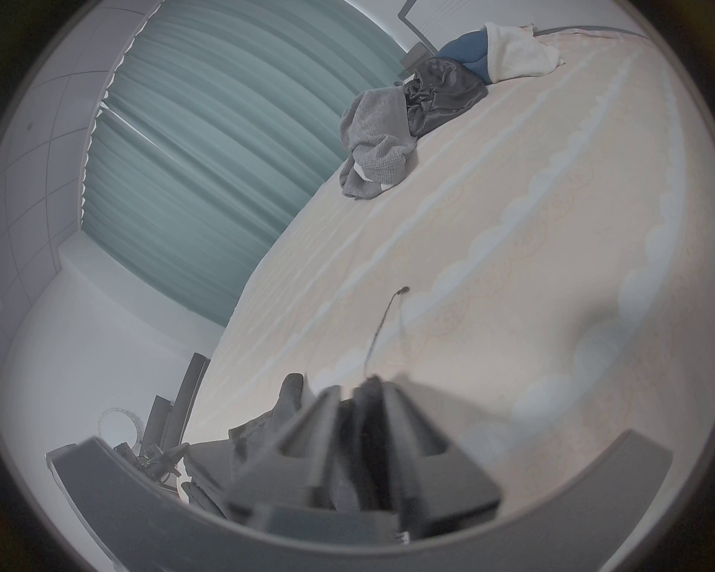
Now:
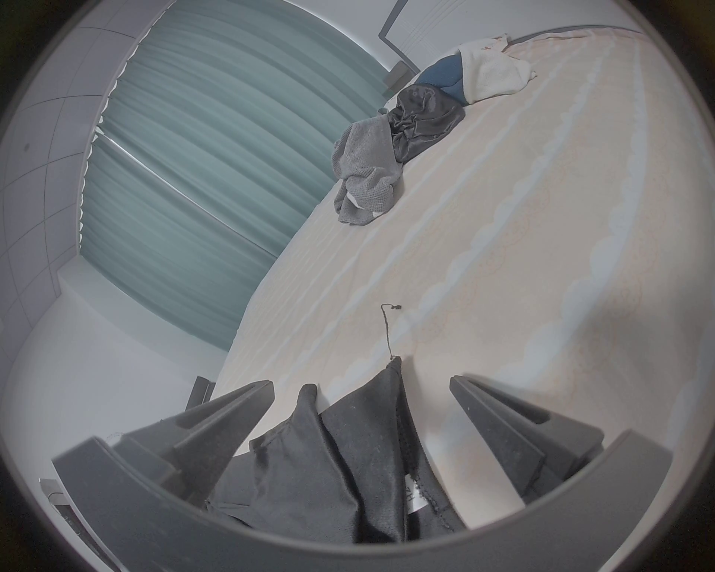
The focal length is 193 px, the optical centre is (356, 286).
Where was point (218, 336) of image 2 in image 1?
[217, 313]
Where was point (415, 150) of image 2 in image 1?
[432, 124]
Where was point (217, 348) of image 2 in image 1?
[216, 324]
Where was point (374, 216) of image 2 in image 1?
[383, 189]
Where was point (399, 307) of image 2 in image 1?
[406, 290]
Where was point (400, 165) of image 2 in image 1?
[414, 139]
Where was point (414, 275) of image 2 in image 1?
[427, 251]
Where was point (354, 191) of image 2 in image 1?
[362, 160]
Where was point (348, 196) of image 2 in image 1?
[354, 167]
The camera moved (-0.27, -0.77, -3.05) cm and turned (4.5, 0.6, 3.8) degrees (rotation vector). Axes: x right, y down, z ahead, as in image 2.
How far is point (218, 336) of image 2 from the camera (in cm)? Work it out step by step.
Same point in image 1: (217, 313)
Lens distortion: too large to triangulate
Depth by eye ≈ 209.4 cm
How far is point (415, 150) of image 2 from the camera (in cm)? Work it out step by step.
Same point in image 1: (432, 124)
Lens distortion: too large to triangulate
Depth by eye ≈ 30.4 cm
